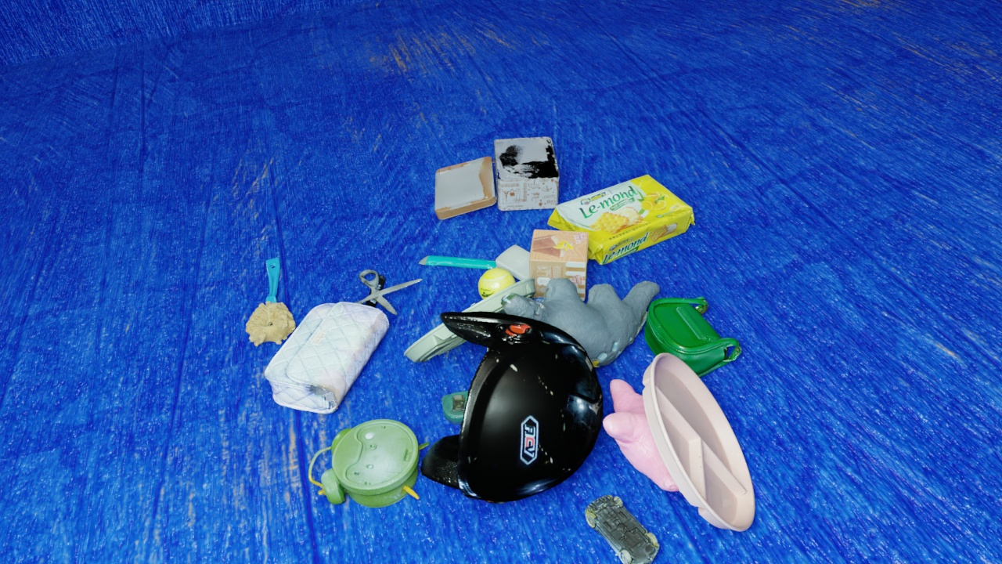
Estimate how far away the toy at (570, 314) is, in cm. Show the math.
Edge pixels: (503, 309), (648, 309)
Physical span parallel to the image plane ≈ 22.1 cm
Span in the image = 648 - 503 = 145 px
Focal length ≈ 720 px
Distance = focal length * physical span / span in the image = 720 * 22.1 / 145 = 109.7 cm
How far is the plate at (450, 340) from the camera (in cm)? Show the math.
Edge pixels: (407, 358), (534, 283)
Physical span parallel to the image plane ≈ 22.4 cm
Span in the image = sqrt((534 - 407)^2 + (358 - 283)^2) = 147 px
Distance = focal length * physical span / span in the image = 720 * 22.4 / 147 = 109.7 cm
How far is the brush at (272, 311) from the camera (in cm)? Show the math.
Edge pixels: (266, 260), (285, 338)
Physical span parallel to the image plane ≈ 14.5 cm
Span in the image = sqrt((285 - 266)^2 + (338 - 260)^2) = 80 px
Distance = focal length * physical span / span in the image = 720 * 14.5 / 80 = 130.5 cm
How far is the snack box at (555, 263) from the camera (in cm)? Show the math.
Edge pixels: (541, 229), (541, 297)
Physical span parallel to the image plane ≈ 11.5 cm
Span in the image = 297 - 229 = 68 px
Distance = focal length * physical span / span in the image = 720 * 11.5 / 68 = 121.8 cm
